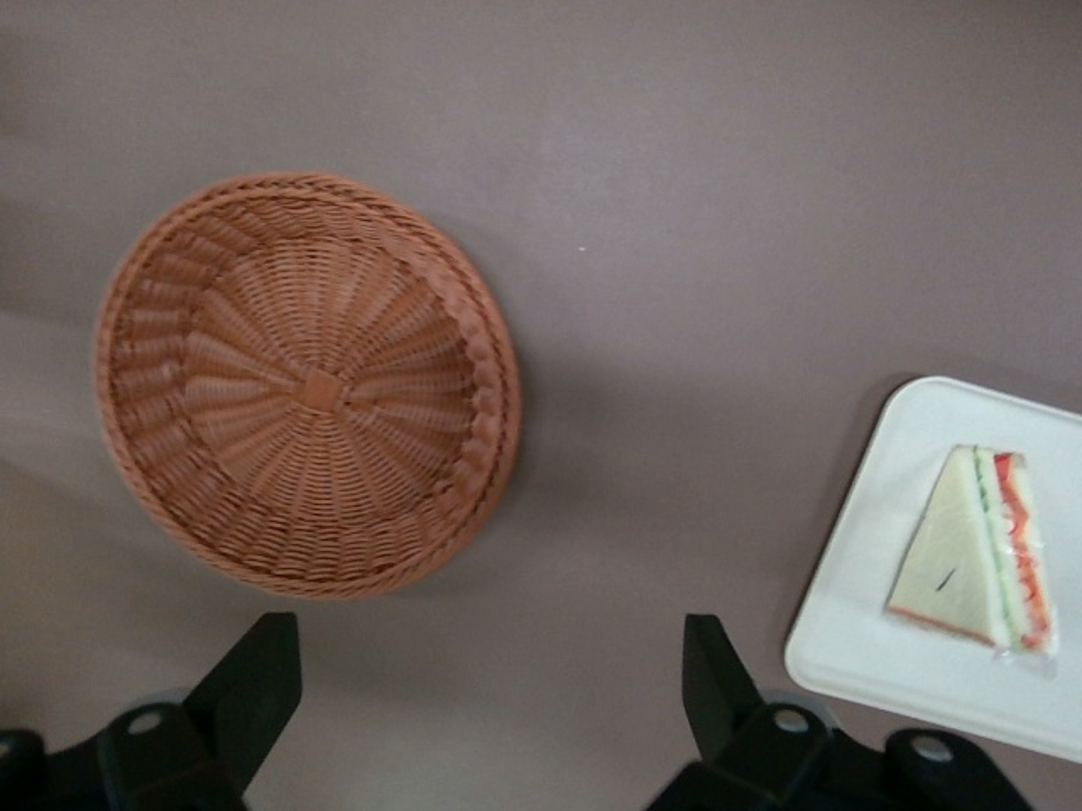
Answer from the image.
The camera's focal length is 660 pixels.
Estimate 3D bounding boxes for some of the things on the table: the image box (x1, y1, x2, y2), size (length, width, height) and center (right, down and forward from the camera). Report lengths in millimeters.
- brown wicker basket: [96, 174, 521, 598], [283, 278, 56], [-158, -10, 468] mm

